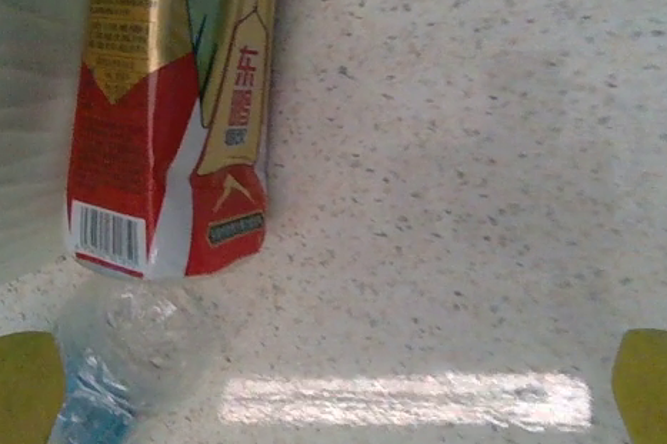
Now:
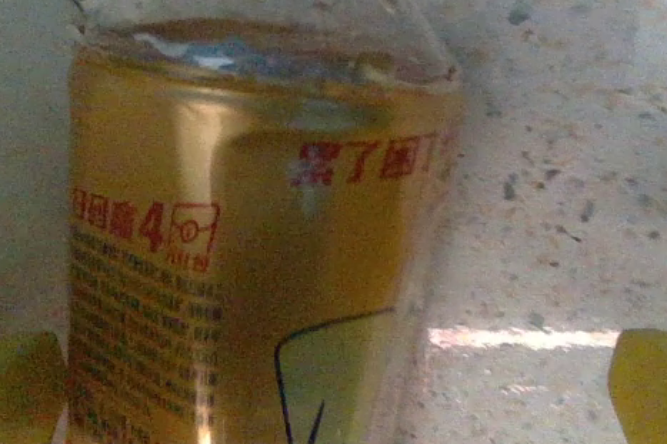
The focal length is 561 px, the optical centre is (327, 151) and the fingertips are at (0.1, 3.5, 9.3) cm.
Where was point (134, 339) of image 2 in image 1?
out of view
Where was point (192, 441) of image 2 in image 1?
[146, 16]
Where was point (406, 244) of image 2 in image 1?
out of view
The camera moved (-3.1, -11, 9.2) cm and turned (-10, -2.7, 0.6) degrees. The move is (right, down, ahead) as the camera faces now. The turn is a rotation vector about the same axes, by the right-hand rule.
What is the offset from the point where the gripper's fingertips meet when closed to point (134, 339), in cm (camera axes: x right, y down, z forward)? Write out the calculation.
In image 1: out of view, so can't triangulate
Depth by eye: about 7.6 cm
Right of the camera = (x - centre x) * depth / focal length = (134 - 327) * 7.6 / 561 = -2.6 cm
Down from the camera = (y - centre y) * depth / focal length = (339 - 151) * 7.6 / 561 = 2.5 cm
From the fingertips = (right, down, depth) - fingertips = (-2.6, 2.5, 7.6) - (0.1, 3.5, 9.3) = (-2.7, -1.0, -1.7) cm
Would closing now pinch that exact spot? maybe
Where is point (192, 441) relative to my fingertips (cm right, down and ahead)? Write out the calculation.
In image 1: (146, 16)
Lens distortion: small
Corrected for the turn = (146, 16) rotated by (10, 2.7, -0.6) degrees = (163, -89)
Disparity in y = -89 - 441 = -530 px
Pixels from centre = -89 - 151 = -240 px
Depth = (focal length * move down - pixels from centre * move ahead) / disparity = (561 * (-11) - (-240) * 9.2) / (-530) = (-6171 - (-2208)) / (-530) = -3963 / (-530) = 7.5 cm
Right of the camera = (x - centre x) * depth / focal length = (192 - 327) * 7.5 / 561 = -1.8 cm
Down from the camera = (y - centre y) * depth / focal length = (441 - 151) * 7.5 / 561 = 3.9 cm
From the fingertips = (right, down, depth) - fingertips = (-1.8, 3.9, 7.5) - (0.1, 3.5, 9.3) = (-1.9, 0.4, -1.8) cm
Would closing now pinch that exact spot? yes
